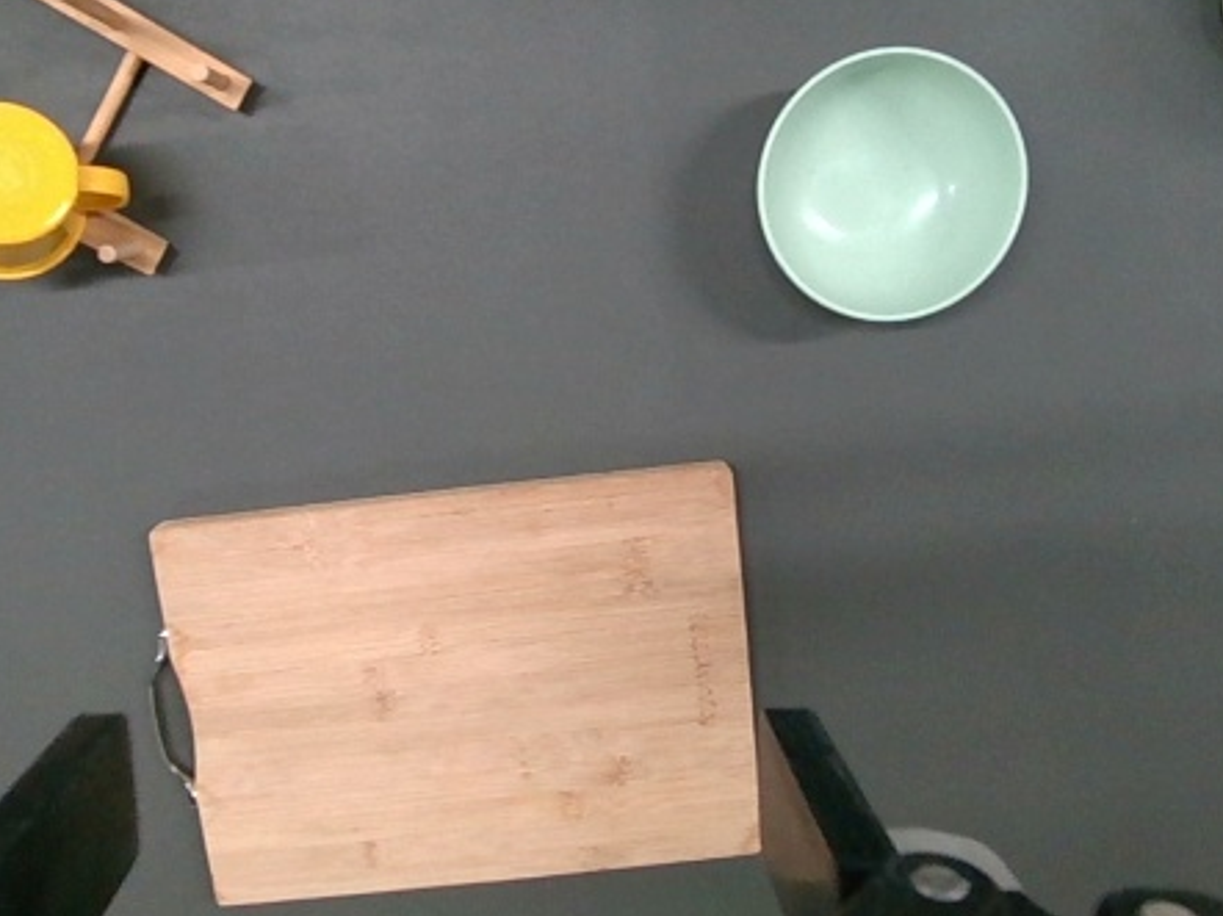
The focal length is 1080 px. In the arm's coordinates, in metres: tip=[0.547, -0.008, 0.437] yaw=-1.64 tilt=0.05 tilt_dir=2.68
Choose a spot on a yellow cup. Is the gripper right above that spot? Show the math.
Yellow cup: at (12, 189)
Spot straight below the gripper: (513, 381)
Error right in the picture: about -0.223 m
Error up in the picture: about 0.109 m
Picture right, in the arm's axes = (cos(yaw), sin(yaw)) = (cos(-1.64), sin(-1.64)) = (-0.069, -0.998)
Picture up, in the arm's axes = (-sin(yaw), cos(yaw)) = (0.998, -0.069)
Move = error right * picture right + error up * picture up = -0.223 * (-0.069, -0.998) + 0.109 * (0.998, -0.069) = (0.124, 0.215) m
New position = tip + move = (0.547, -0.008) + (0.124, 0.215) = (0.671, 0.207) m
Distance to move = sqrt(0.124^2 + 0.215^2) = 0.248 m
Lined up (within 0.02 m)? 0.248 >= 0.02, so no
